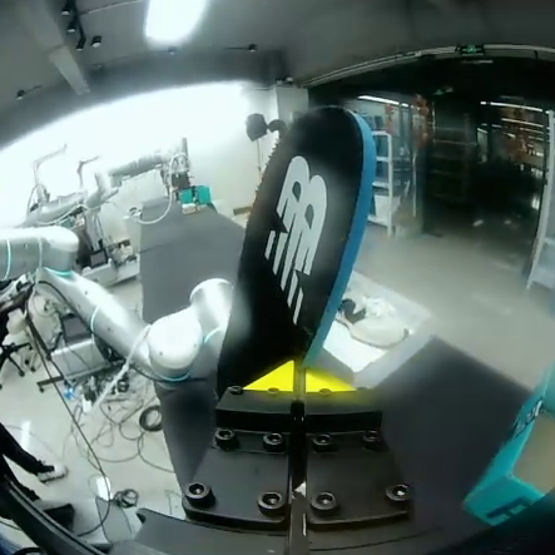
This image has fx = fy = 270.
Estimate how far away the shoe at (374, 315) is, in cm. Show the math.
Actual span: about 12.0 cm
Edges: (366, 343), (380, 299)
Apparent span = sqrt((380 - 366)^2 + (343 - 299)^2) = 46 px
Distance from the camera = focal length * actual span / apparent span = 270 * 12.0 / 46 = 70.4 cm
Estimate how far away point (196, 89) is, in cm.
353.5
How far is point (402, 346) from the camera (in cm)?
52.5
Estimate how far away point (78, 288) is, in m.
0.431
